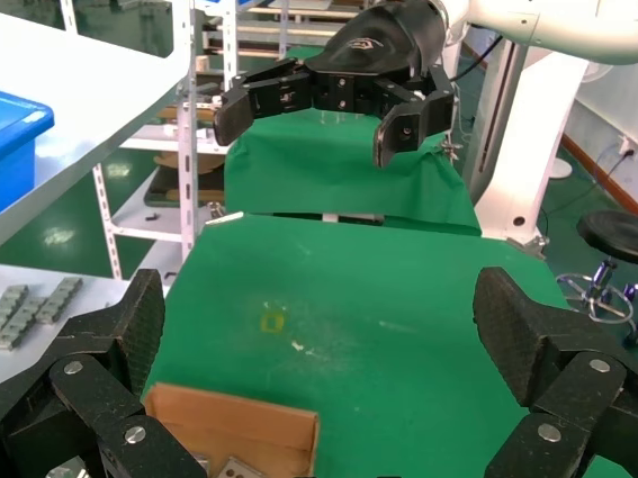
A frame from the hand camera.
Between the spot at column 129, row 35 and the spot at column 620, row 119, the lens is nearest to the spot at column 620, row 119.
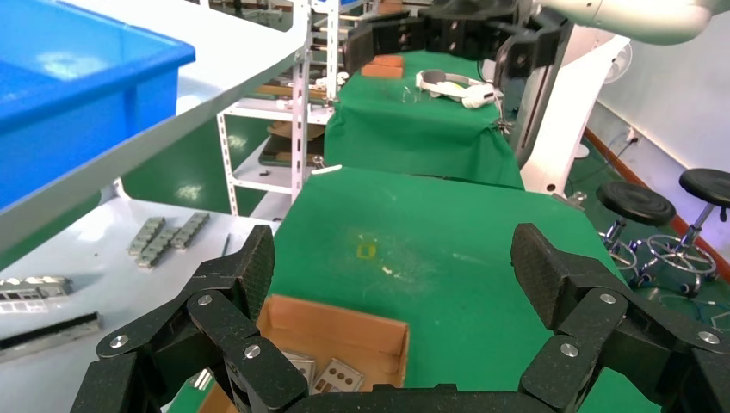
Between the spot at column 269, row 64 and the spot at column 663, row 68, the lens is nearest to the spot at column 269, row 64.
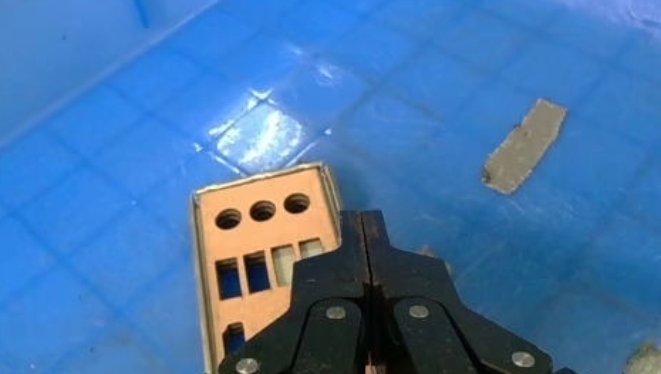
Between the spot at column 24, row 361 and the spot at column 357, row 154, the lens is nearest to the spot at column 24, row 361.
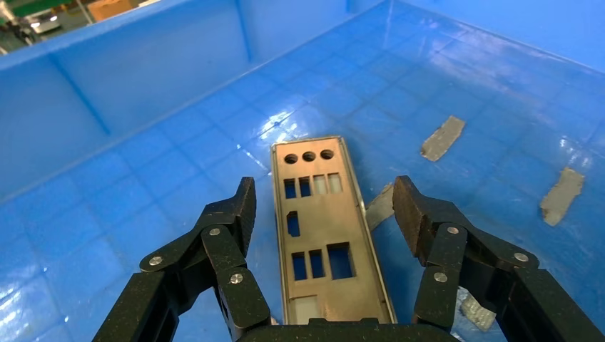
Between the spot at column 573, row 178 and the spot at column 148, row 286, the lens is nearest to the spot at column 148, row 286.
